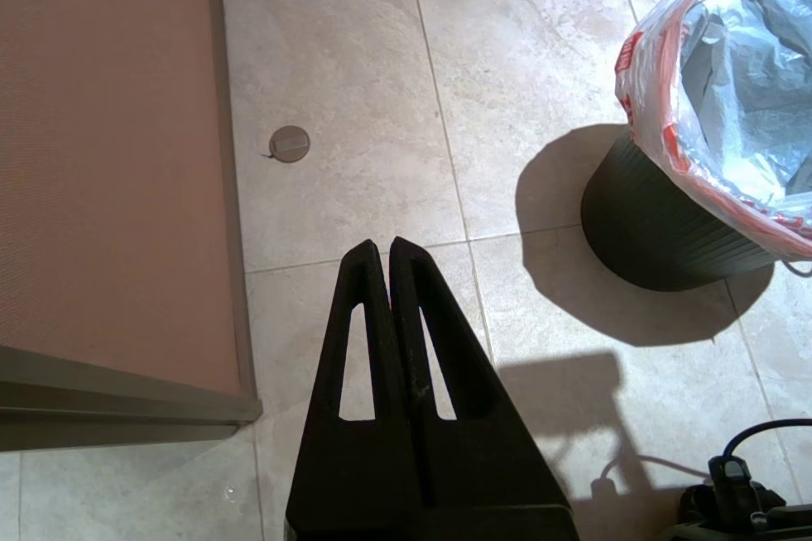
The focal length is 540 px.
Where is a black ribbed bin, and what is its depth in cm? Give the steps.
Pixel: (651, 233)
Edge pixels: (590, 179), (713, 282)
Span in pixels = sqrt((713 - 590)^2 + (282 - 179)^2) = 160 px
Real span: about 18.1 cm
Depth = focal length * real span / span in pixels = 540 * 18.1 / 160 = 61.1 cm
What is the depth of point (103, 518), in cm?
64.5
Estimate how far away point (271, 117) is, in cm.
79.9
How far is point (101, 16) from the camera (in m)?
0.37
